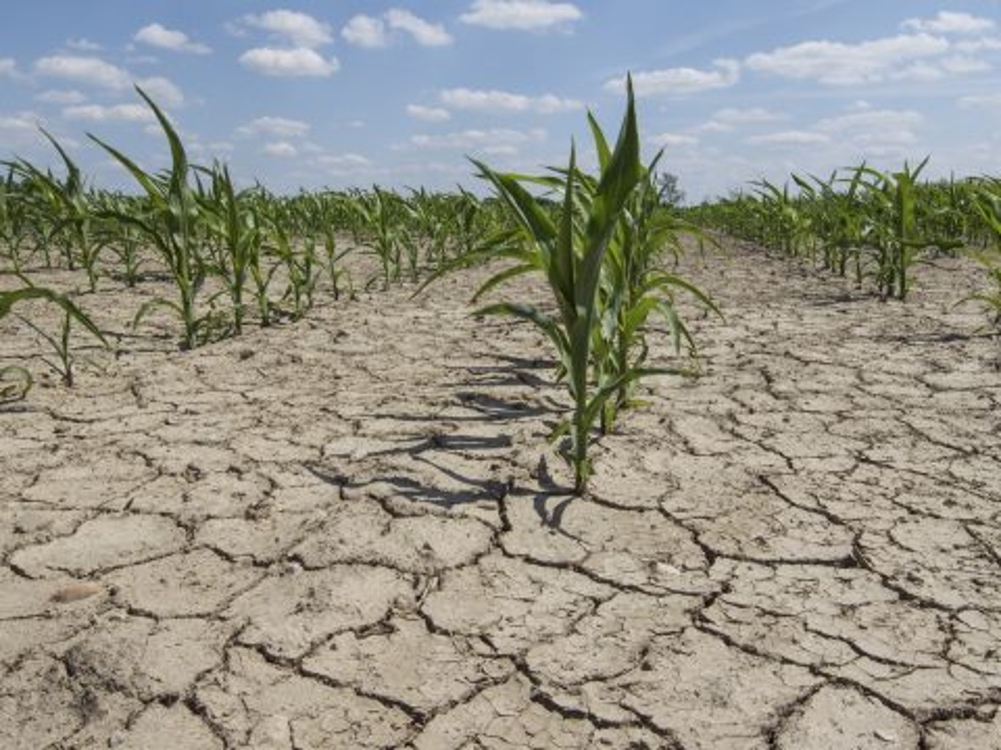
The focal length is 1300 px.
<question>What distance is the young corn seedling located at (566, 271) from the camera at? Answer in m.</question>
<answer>Roughly 1.266 m.</answer>
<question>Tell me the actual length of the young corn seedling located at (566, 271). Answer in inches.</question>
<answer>15.7 in or so.</answer>
